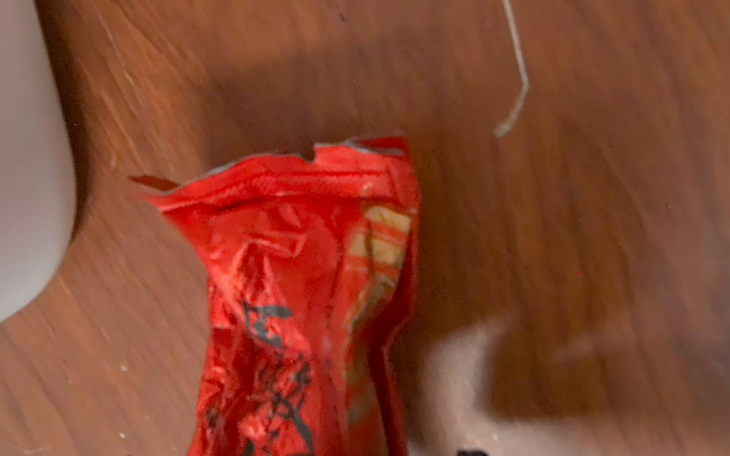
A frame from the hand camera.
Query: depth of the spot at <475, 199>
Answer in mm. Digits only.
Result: 88
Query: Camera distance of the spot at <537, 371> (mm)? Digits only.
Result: 94
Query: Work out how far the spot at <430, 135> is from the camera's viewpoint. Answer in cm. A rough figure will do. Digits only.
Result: 9
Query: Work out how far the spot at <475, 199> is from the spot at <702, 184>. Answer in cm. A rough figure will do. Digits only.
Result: 4
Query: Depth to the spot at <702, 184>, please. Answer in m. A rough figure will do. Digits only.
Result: 0.07
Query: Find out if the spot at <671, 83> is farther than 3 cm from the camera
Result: Yes
